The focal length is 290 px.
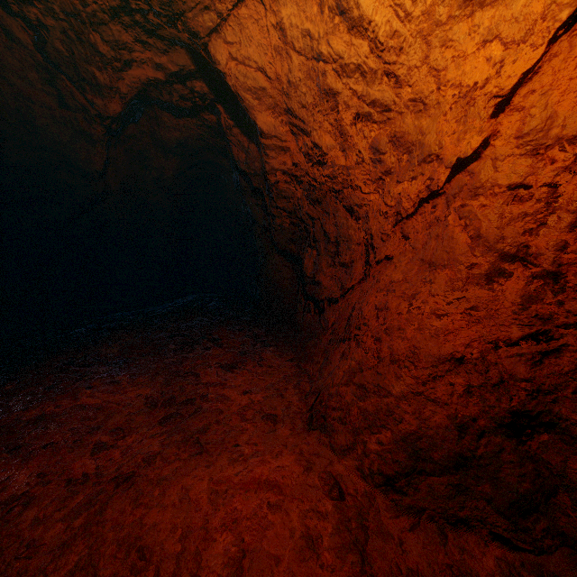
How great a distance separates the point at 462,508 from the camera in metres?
1.44

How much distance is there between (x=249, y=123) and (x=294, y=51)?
1408mm

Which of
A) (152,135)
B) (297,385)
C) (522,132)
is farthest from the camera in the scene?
(152,135)

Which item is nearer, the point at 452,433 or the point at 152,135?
the point at 452,433

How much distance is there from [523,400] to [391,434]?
0.69m

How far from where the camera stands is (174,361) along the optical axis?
10.8 feet

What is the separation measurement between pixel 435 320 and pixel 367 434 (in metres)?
0.81

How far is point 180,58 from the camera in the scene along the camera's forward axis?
3.86 metres

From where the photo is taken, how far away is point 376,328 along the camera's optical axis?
2160 mm

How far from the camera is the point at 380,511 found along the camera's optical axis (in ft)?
4.83

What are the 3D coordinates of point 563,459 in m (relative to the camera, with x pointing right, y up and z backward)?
(1.35, -0.84, -1.42)

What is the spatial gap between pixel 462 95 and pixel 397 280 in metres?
1.35

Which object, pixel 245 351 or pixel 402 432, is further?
pixel 245 351

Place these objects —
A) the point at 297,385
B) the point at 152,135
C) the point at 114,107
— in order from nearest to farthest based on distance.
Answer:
1. the point at 297,385
2. the point at 114,107
3. the point at 152,135

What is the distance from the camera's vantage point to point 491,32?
1730 millimetres

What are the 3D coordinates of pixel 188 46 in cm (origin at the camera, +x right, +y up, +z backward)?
(-126, 305, -364)

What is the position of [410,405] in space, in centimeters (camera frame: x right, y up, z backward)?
(70, -67, -165)

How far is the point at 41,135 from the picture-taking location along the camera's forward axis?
4.36 m

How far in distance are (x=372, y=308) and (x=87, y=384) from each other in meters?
2.76

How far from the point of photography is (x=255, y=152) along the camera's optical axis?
462cm

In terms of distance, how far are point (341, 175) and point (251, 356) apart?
2.34m

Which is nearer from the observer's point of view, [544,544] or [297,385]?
[544,544]

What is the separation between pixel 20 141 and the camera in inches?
171
